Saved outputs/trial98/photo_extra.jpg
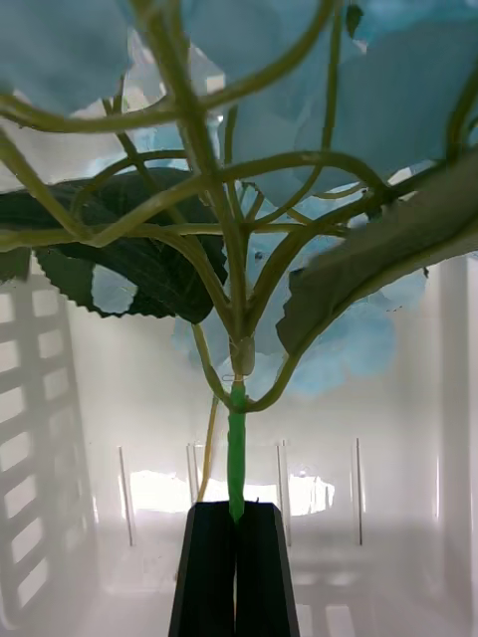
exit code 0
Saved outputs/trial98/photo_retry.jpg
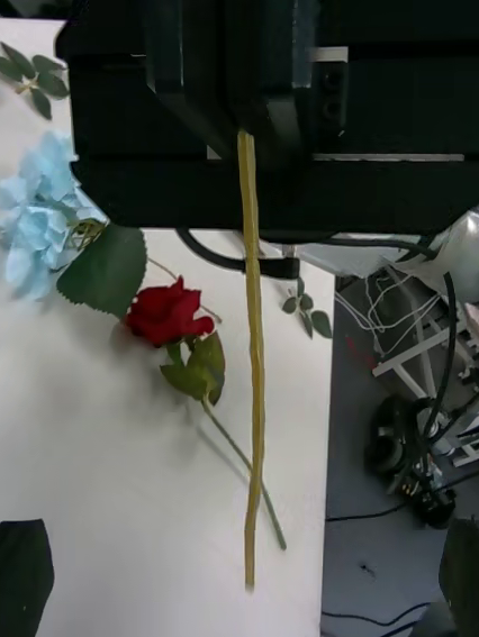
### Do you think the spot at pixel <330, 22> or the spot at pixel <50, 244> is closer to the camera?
The spot at pixel <330, 22>

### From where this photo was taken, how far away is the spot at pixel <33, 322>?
About 0.384 metres

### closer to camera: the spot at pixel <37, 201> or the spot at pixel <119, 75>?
The spot at pixel <119, 75>

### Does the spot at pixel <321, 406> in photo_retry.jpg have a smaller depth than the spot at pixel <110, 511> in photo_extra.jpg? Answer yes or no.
No

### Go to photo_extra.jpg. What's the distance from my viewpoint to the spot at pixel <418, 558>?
About 0.254 metres

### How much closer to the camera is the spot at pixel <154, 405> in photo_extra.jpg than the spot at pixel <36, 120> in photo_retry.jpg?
0.275 metres

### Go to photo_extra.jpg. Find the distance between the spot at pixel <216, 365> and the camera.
About 0.252 metres

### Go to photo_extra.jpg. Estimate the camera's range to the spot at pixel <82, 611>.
About 0.254 metres

